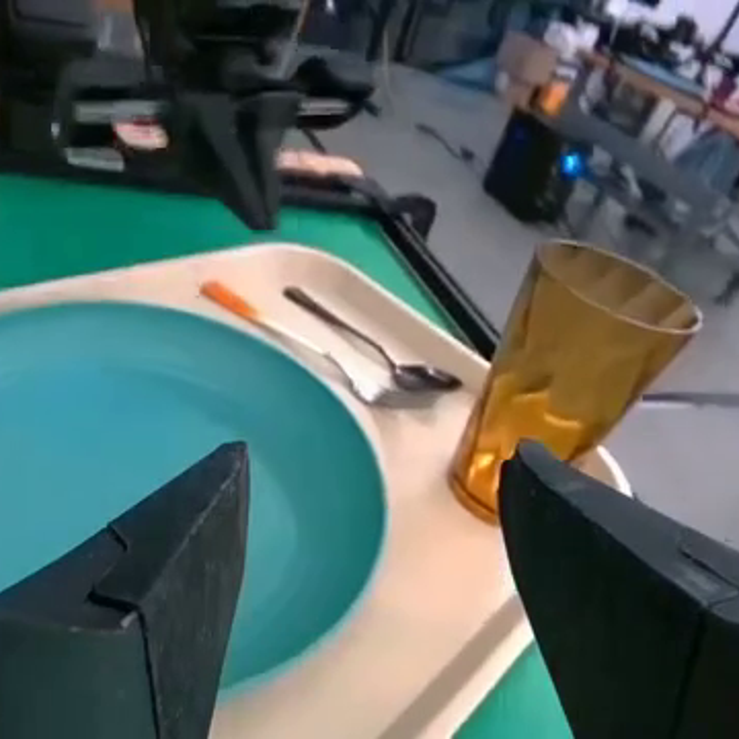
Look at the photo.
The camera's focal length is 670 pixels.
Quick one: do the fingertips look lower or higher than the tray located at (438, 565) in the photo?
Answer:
higher
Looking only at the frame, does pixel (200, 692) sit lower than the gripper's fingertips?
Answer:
yes
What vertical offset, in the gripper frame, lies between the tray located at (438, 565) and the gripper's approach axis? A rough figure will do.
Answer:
0.17 m down
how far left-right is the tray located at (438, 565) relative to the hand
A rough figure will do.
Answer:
0.05 m to the right
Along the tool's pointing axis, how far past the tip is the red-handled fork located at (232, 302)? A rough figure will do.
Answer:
0.40 m
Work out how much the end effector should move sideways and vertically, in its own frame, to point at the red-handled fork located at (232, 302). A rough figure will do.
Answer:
0.08 m to the left / 0.08 m down
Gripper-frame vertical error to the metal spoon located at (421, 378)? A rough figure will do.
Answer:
0.13 m down
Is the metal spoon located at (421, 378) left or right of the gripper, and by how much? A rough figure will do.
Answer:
0.06 m to the right
